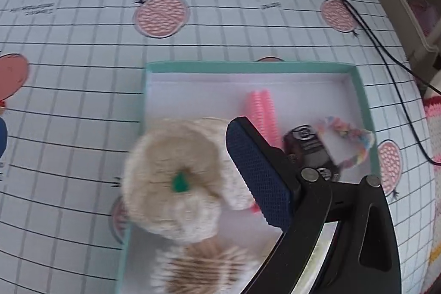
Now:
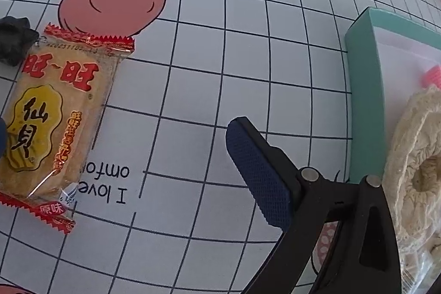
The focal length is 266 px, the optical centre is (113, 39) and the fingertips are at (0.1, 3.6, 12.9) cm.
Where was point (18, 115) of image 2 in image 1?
out of view
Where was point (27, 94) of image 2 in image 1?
out of view
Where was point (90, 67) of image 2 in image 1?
out of view
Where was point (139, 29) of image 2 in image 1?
[11, 94]
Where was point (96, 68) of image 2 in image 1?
out of view
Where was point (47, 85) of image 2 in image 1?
out of view
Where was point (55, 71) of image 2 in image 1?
out of view
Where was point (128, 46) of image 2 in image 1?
[2, 105]
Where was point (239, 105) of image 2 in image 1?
[58, 131]
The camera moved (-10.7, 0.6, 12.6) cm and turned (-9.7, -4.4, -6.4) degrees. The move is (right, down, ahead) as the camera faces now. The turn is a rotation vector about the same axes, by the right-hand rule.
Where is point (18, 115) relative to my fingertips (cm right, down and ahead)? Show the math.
In image 1: out of view, so can't triangulate
Estimated depth ≈ 11.5 cm
Right of the camera ≈ -4.5 cm
Down from the camera ≈ 3.6 cm
Offset = (right, down, depth) − fingertips = (-4.5, 3.6, 11.5) − (0.1, 3.6, 12.9) = (-4.6, 0.0, -1.4) cm
Between the fingers? maybe
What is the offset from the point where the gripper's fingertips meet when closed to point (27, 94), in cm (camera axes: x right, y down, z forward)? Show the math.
In image 1: out of view, so can't triangulate
Estimated depth ≈ 12.0 cm
Right of the camera ≈ -4.1 cm
Down from the camera ≈ 2.6 cm
Offset = (right, down, depth) − fingertips = (-4.1, 2.6, 12.0) − (0.1, 3.6, 12.9) = (-4.2, -1.0, -0.9) cm
Between the fingers? maybe
